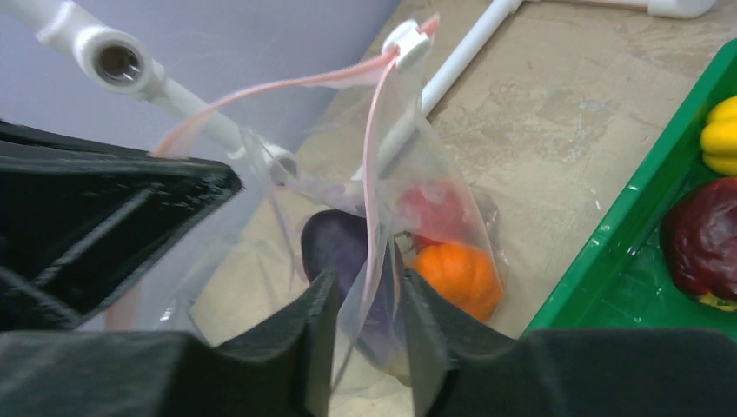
Prompt: Find the yellow pepper in the camera frame (x right, y up, z backward) and report its coordinates in centimetres.
Response: (24.9, 4.2, -27.3)

Prompt: Position of the food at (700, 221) w.r.t. the fingertips, camera axes x right, y up, z backward, in centimetres.
Response: (20.3, 2.1, -8.3)

